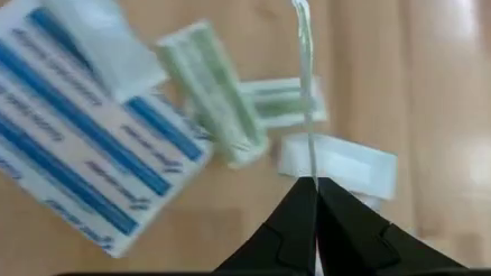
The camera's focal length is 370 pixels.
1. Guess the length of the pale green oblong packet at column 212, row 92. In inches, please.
2.4 inches
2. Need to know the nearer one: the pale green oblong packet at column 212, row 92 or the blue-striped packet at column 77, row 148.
the blue-striped packet
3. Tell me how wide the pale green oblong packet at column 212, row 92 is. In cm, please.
2.2 centimeters
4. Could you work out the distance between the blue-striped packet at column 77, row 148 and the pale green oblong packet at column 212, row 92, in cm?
5.4 centimeters
